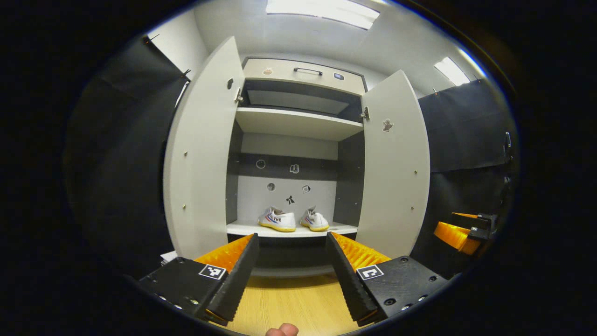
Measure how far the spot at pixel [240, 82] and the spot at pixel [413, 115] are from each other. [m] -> Roughly 0.51 meters.
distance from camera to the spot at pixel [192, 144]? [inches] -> Close to 8 inches.
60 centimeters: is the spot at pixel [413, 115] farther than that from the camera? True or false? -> false
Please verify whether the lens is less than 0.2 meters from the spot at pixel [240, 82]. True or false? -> false
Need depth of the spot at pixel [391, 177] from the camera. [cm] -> Roughly 35 centimeters.
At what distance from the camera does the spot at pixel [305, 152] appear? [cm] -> That's 71 centimeters.
